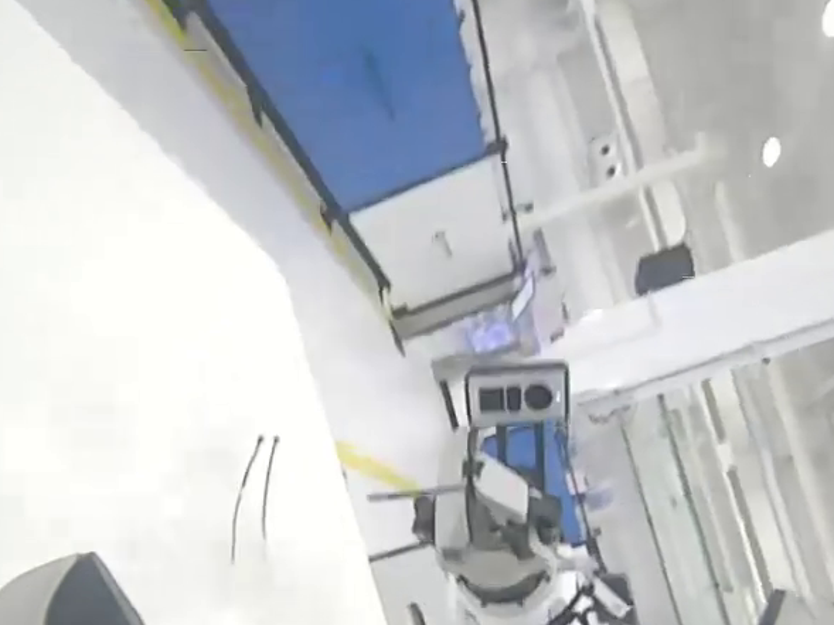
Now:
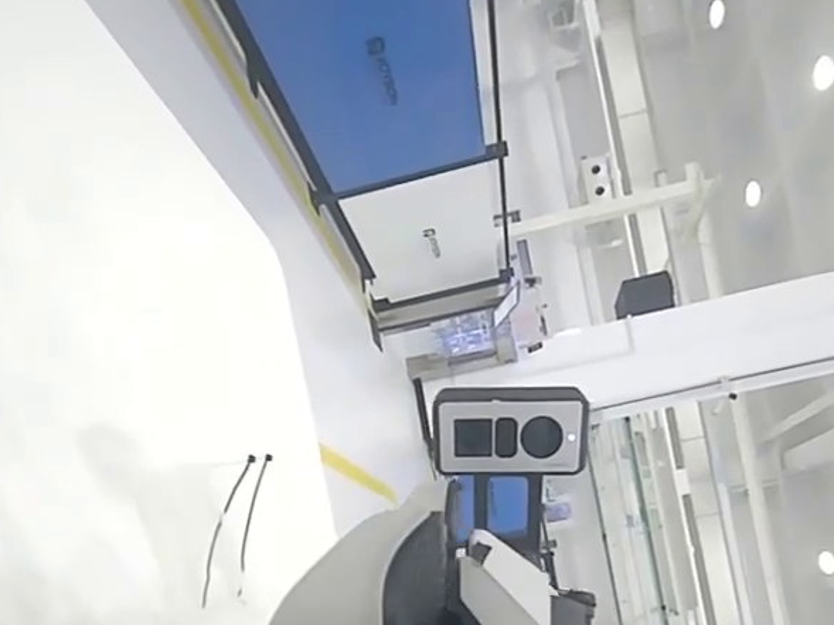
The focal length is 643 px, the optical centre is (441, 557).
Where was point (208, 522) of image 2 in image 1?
[228, 496]
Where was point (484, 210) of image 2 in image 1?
[491, 206]
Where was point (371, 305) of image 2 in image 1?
[391, 313]
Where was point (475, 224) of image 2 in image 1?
[483, 221]
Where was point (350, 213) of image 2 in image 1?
[361, 226]
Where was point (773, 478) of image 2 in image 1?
[823, 442]
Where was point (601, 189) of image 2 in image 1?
[612, 169]
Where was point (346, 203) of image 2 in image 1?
[356, 217]
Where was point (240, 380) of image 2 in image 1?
[245, 382]
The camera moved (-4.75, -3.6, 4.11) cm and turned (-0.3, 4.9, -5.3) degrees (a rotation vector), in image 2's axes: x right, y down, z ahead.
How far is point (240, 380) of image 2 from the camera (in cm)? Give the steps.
Same point in image 1: (245, 382)
Lens distortion: small
With the camera's turn undone = (245, 382) rotated by (0.3, -4.9, 5.3) degrees = (201, 353)
Parallax in x = 201 − 240 = -39 px
Pixels from centre = 201 − 441 = -240 px
Depth = (focal length × move right − pixels from centre × move ahead) / parallax = (643 × (-4.75) − (-240) × 4.11) / (-39) = (-3054.25 − (-986.4)) / (-39) = -2067.85 / (-39) = 53.0 cm
